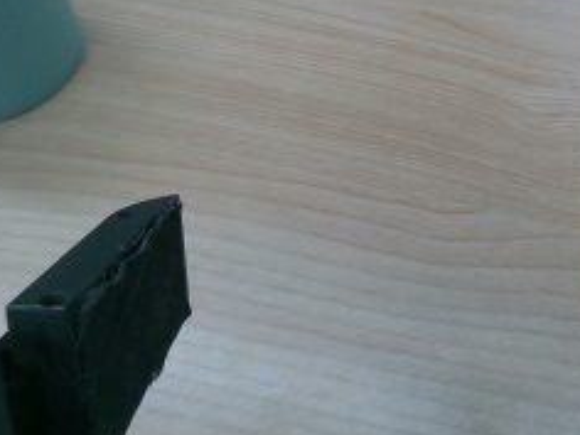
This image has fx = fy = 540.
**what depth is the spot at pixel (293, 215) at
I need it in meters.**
roughly 0.174 m

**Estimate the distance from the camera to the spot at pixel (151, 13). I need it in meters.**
roughly 0.233 m

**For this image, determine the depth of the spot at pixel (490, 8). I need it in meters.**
roughly 0.218 m

